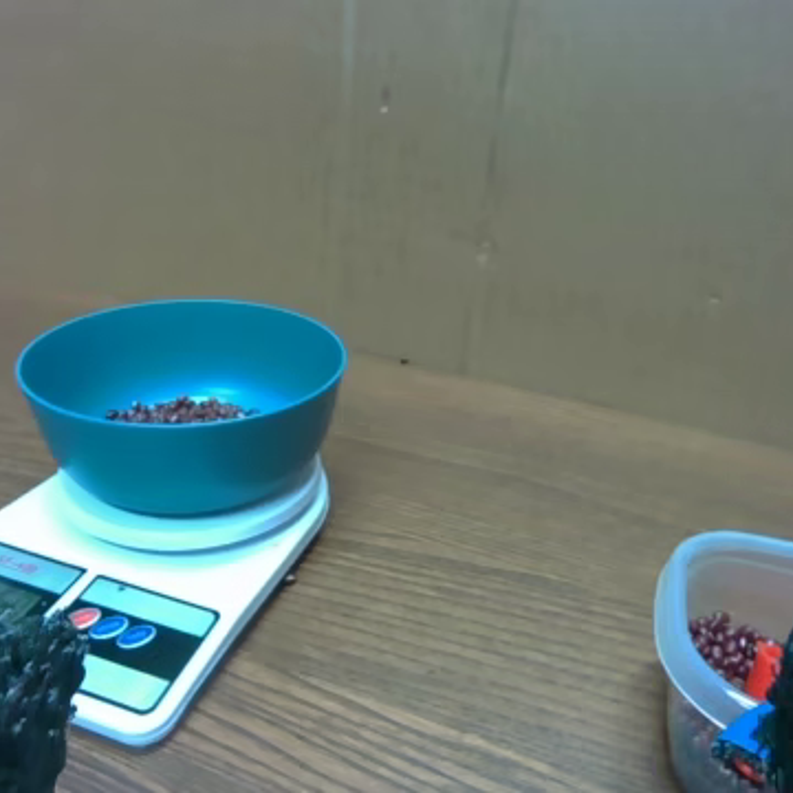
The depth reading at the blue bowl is 46 cm.
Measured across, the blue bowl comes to 14 cm.
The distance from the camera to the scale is 34 cm.
